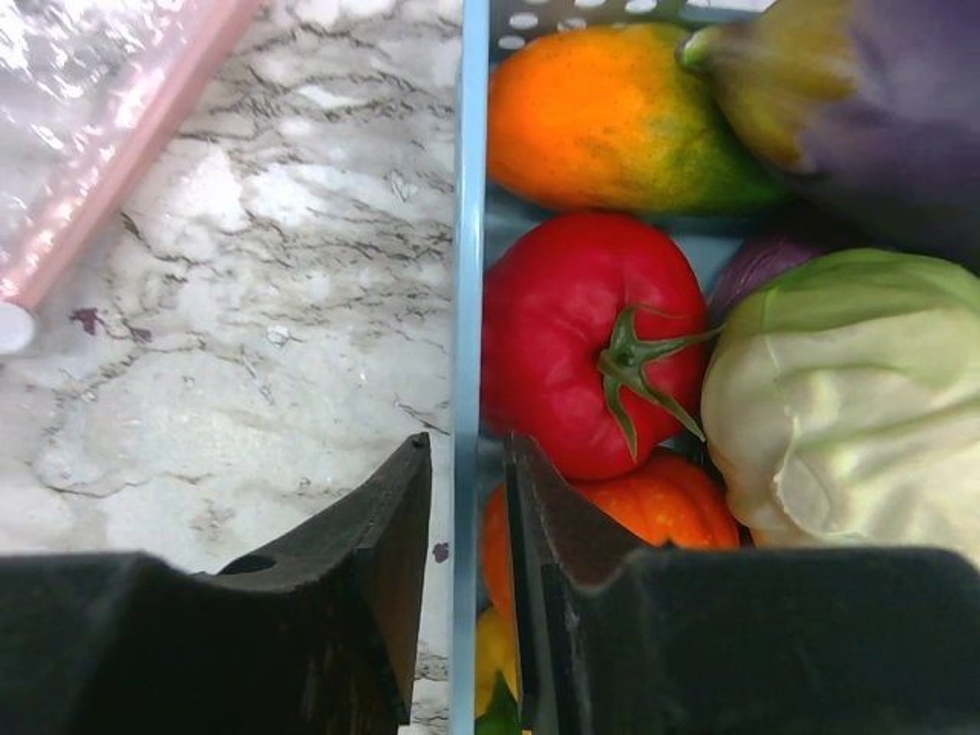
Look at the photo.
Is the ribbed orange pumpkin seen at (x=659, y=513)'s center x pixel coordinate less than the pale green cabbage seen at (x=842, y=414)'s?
yes

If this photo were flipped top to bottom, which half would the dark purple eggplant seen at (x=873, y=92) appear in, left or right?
right

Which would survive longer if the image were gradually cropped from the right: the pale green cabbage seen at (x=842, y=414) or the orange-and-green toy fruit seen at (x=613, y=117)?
the orange-and-green toy fruit

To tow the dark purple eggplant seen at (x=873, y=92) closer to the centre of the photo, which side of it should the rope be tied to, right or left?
left

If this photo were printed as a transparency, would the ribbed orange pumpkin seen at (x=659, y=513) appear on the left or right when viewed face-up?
right

